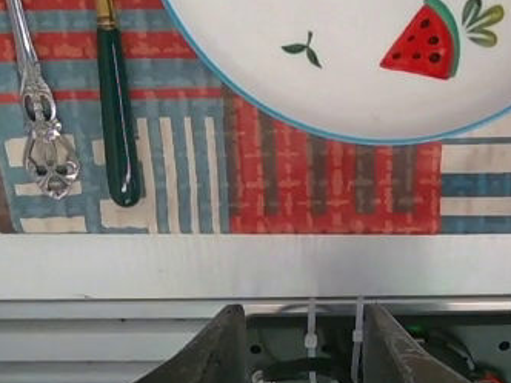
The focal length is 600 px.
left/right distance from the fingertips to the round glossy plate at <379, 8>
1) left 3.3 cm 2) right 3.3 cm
2)
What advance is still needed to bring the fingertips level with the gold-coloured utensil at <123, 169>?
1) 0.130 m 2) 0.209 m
1)
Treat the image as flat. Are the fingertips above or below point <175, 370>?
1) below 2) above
2)
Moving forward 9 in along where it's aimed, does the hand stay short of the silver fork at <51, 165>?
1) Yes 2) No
2)
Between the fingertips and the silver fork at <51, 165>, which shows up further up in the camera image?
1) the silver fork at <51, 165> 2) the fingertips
1)
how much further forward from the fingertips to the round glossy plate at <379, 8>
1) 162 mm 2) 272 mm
1)
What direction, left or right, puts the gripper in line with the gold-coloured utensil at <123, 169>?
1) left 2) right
1)
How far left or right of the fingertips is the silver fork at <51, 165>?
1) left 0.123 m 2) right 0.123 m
1)
